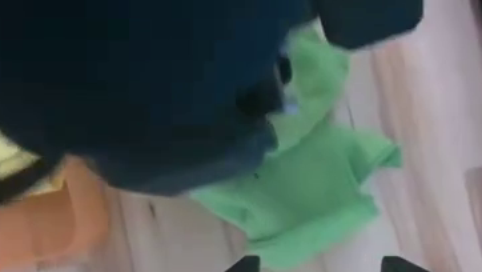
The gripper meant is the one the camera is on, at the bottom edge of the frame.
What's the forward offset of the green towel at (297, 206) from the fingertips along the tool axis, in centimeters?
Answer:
21.5 cm
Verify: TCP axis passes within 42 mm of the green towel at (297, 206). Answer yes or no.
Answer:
no
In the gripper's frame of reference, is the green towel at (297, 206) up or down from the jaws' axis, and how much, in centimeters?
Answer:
6.9 cm down
